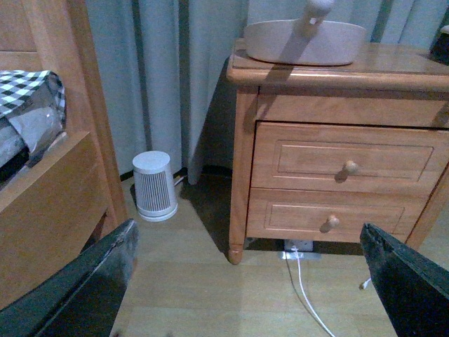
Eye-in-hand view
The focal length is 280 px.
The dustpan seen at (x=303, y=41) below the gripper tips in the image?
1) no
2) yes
1)
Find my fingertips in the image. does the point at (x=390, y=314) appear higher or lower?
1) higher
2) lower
2)
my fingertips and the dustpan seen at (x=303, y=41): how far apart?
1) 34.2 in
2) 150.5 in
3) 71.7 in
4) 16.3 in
4)
